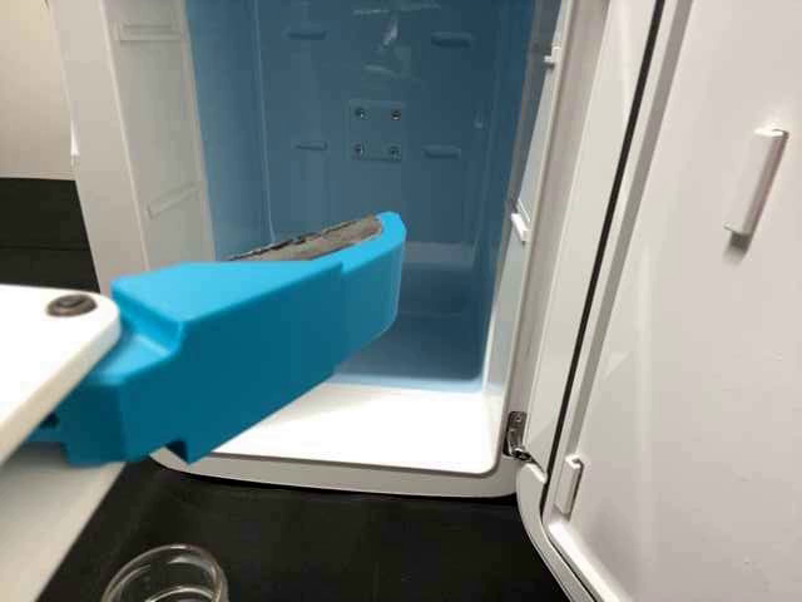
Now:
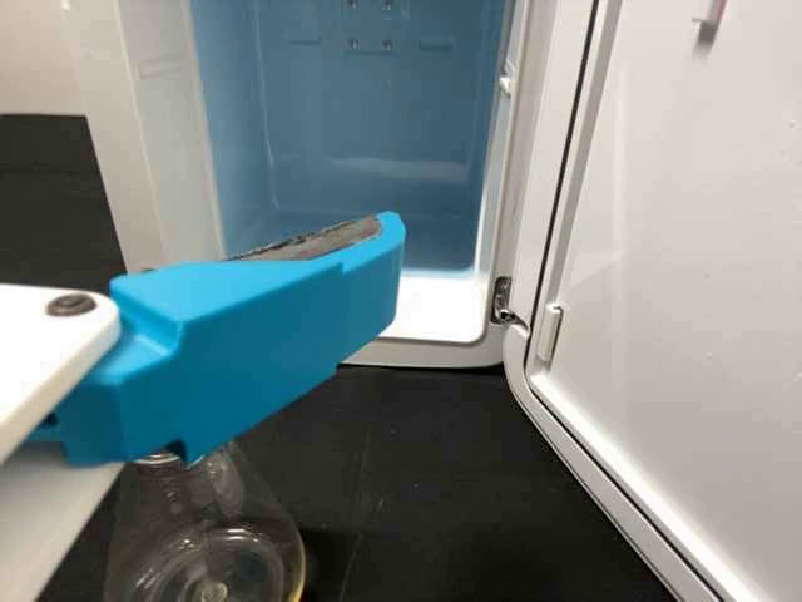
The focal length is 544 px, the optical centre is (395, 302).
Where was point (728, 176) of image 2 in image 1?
[768, 385]
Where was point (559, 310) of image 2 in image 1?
[579, 464]
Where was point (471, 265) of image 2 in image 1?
[479, 375]
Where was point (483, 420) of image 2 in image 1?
[496, 566]
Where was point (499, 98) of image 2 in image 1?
[510, 230]
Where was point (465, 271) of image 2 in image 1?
[471, 382]
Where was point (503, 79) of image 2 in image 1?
[514, 216]
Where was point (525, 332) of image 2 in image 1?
[542, 476]
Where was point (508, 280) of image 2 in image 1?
[522, 414]
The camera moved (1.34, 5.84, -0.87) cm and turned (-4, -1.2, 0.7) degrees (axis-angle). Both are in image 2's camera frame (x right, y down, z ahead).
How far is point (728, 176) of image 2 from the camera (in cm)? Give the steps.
Match in image 1: (768, 385)
Lens distortion: small
With the camera's turn undone = (768, 385) rotated by (4, 1.2, -0.7) degrees = (783, 343)
Shift in y = 343 - 176 = 167 px
Pixels from centre = 343 - 302 = 41 px
Depth = (focal length * move down - pixels from centre * move ahead) / shift = (544 * 5.84 - 41 * (-0.87)) / 167 = (3176.96 - (-35.67)) / 167 = 3212.63 / 167 = 19.2 cm
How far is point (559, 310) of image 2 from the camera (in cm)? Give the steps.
Match in image 1: (579, 464)
Lens distortion: small
With the camera's turn undone = (579, 464) rotated by (4, 1.2, -0.7) degrees = (590, 422)
Shift in y = 422 - 310 = 112 px
Pixels from centre = 422 - 302 = 120 px
Depth = (focal length * move down - pixels from centre * move ahead) / shift = (544 * 5.84 - 120 * (-0.87)) / 112 = (3176.96 - (-104.4)) / 112 = 3281.36 / 112 = 29.3 cm
